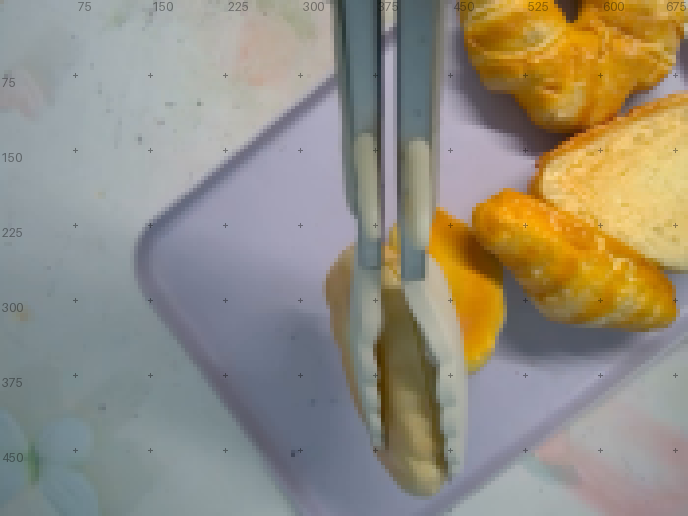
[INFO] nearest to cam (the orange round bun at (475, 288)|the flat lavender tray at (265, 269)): orange round bun
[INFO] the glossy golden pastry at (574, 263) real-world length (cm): 13
